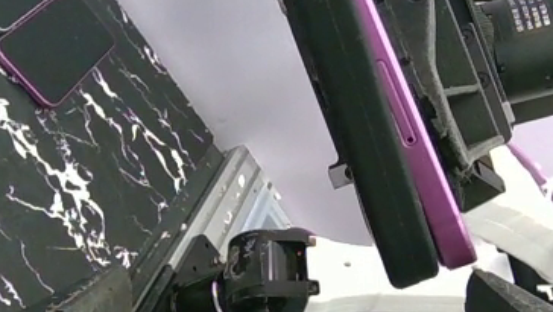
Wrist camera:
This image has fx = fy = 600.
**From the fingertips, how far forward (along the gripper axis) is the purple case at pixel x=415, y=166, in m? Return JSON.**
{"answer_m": 0.008}

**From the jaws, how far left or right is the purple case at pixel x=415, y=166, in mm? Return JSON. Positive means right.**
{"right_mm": 26}

